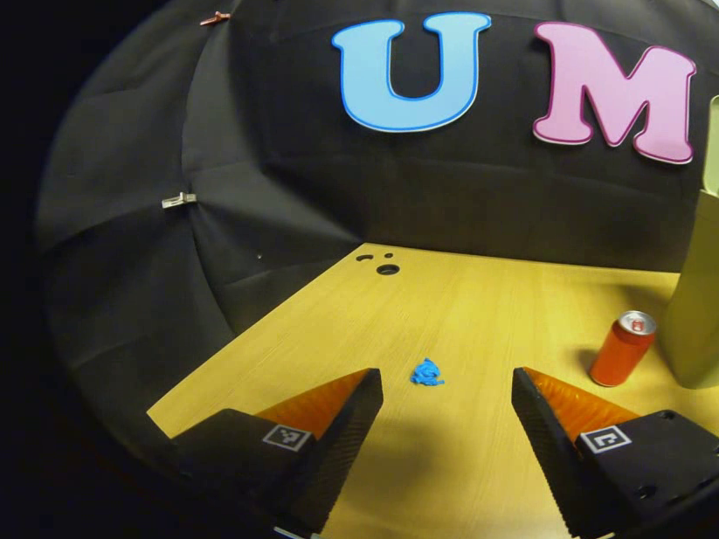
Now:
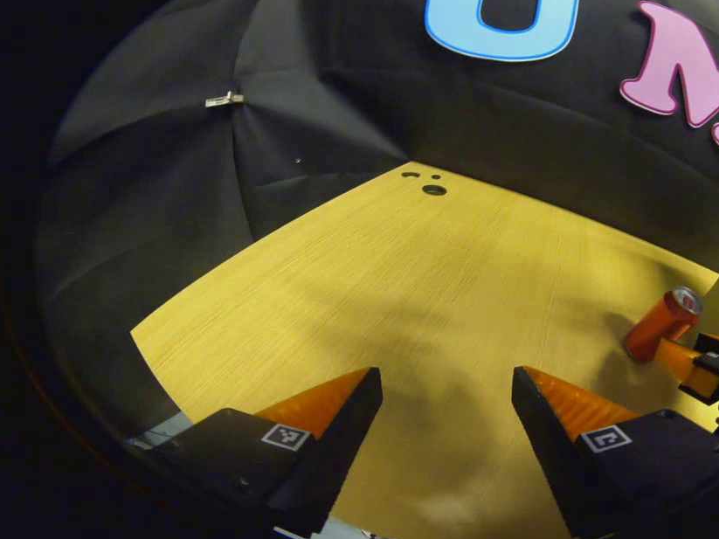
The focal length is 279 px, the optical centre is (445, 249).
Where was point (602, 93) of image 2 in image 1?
[518, 140]
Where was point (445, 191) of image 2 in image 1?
[398, 269]
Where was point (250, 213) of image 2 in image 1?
[225, 311]
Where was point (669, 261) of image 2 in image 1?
[628, 279]
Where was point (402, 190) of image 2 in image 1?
[359, 273]
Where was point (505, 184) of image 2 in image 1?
[452, 248]
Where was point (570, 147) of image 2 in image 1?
[501, 200]
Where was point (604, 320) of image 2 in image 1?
[565, 357]
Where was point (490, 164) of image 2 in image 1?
[433, 232]
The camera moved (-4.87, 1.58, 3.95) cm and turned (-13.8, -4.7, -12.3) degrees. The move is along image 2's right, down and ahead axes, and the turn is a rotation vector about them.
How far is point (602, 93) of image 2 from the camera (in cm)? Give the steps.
Match in image 1: (518, 140)
Lens distortion: too large to triangulate
Depth by eye ≈ 38.1 cm
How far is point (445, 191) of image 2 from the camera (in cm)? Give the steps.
Match in image 1: (398, 269)
Lens distortion: too large to triangulate
Depth by eye ≈ 62.0 cm
